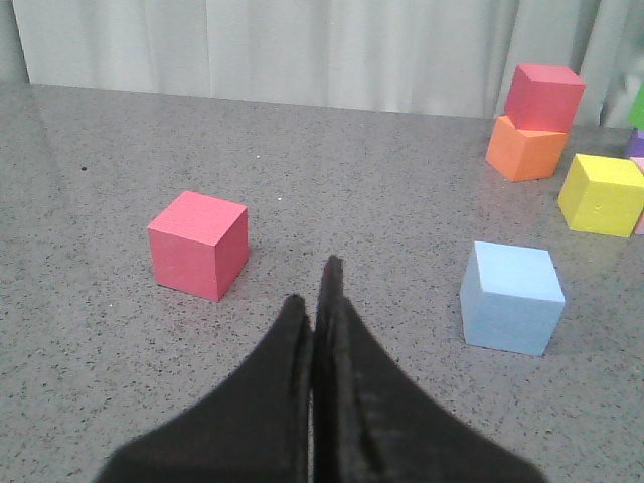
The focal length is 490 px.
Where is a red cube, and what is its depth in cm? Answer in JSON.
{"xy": [199, 233], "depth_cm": 39.1}
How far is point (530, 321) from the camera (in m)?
0.366
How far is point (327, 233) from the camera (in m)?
0.503
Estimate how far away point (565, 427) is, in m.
0.337
